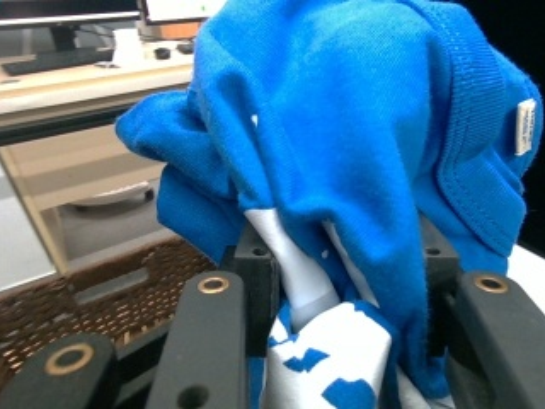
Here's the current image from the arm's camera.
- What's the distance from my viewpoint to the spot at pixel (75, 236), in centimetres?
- Roughly 165.7 centimetres
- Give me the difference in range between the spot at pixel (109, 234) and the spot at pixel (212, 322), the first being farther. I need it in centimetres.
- Roughly 160.9 centimetres
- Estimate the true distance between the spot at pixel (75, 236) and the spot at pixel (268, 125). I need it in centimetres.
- Roughly 179.4 centimetres
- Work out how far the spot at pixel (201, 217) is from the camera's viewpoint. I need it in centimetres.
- Roughly 11.9 centimetres
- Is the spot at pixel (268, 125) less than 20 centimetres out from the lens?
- Yes
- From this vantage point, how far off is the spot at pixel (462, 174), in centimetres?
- Roughly 9.4 centimetres
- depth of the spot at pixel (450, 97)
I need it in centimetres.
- Roughly 8.6 centimetres
